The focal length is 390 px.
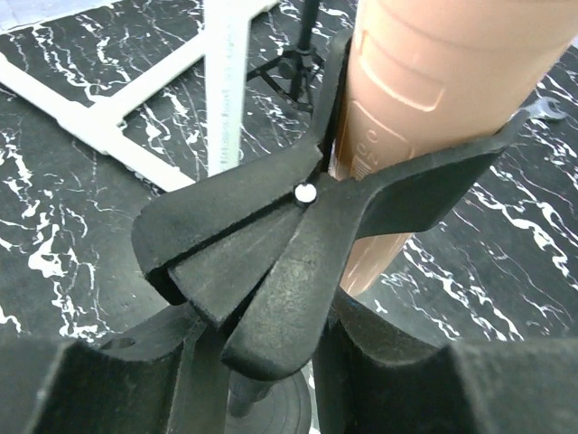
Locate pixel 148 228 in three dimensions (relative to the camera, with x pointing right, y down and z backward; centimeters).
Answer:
(-2.9, 0.2, -7.8)

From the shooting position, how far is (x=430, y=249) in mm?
434

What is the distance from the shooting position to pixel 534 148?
0.54 meters

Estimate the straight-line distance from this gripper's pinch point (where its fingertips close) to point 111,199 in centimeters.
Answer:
32.2

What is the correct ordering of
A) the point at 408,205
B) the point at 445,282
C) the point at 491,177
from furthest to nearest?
the point at 491,177, the point at 445,282, the point at 408,205

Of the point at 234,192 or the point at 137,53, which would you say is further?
the point at 137,53

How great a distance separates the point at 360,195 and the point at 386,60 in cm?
2.8

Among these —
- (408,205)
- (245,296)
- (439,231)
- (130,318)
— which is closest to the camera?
(245,296)

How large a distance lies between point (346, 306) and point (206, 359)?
36 mm

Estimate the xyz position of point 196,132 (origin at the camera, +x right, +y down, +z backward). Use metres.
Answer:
(-0.112, -0.102, -0.471)

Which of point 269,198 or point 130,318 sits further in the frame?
point 130,318

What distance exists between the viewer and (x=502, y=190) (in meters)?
0.49

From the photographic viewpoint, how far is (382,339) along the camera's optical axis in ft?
0.25

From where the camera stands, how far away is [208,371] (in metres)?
0.08

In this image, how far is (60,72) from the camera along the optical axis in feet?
1.60

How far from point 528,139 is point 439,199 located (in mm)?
544

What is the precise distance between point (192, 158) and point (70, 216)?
14.4cm

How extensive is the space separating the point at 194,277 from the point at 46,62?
0.56 meters

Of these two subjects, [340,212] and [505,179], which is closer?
[340,212]

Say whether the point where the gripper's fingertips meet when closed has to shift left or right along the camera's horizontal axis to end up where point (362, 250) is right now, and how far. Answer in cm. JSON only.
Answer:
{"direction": "right", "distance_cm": 3.3}

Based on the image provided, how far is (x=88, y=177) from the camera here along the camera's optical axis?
42.0cm

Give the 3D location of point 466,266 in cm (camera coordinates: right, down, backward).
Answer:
(19.4, 5.4, -43.0)

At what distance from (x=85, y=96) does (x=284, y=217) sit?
0.49 m

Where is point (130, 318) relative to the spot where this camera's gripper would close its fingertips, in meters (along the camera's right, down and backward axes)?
(-0.139, 0.075, -0.205)

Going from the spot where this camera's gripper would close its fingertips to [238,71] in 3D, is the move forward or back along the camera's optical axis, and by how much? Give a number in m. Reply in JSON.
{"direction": "forward", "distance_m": 0.092}

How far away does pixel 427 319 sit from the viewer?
0.39 meters

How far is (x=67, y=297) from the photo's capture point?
13.94 inches
